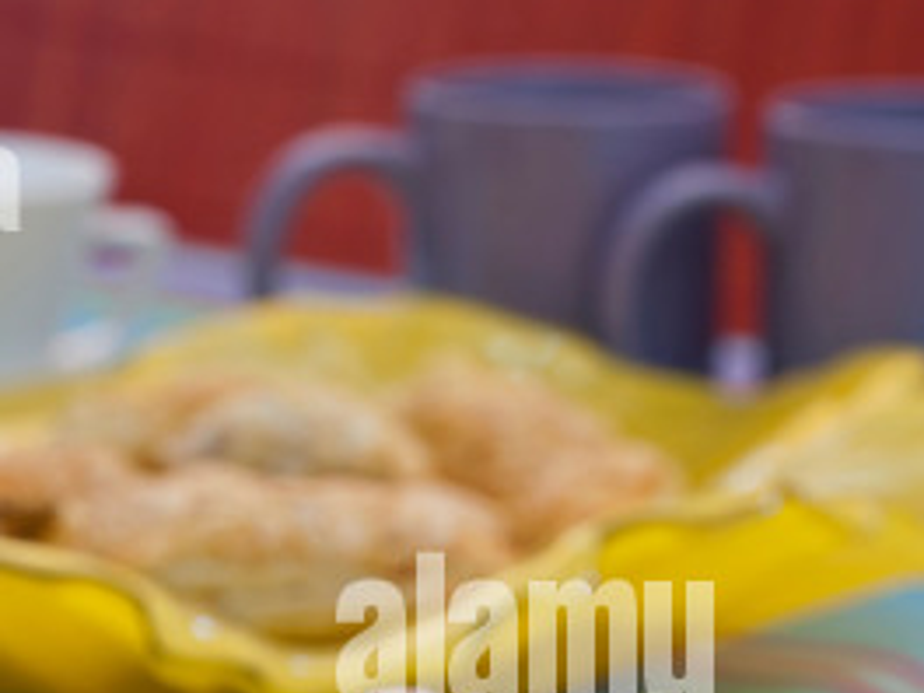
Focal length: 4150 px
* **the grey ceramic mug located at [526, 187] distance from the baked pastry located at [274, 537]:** 0.210 m
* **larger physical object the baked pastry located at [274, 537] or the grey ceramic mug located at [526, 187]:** The grey ceramic mug
